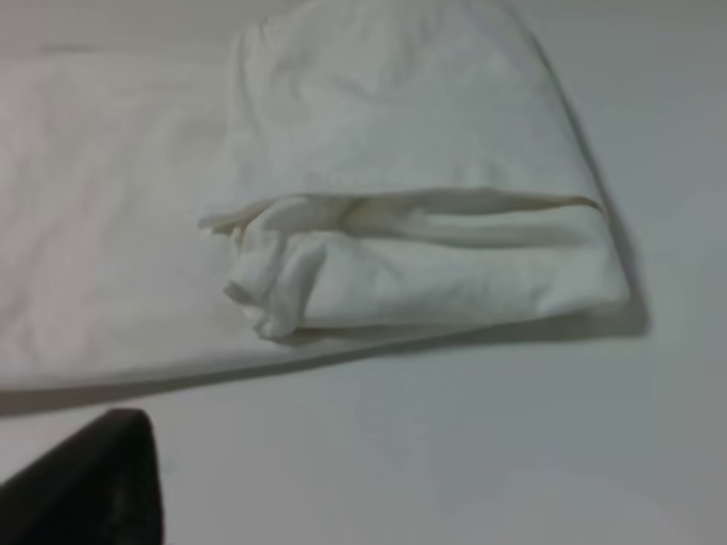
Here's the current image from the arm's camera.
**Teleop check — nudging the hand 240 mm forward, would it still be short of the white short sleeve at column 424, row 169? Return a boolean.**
True

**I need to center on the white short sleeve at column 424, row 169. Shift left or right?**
Left.

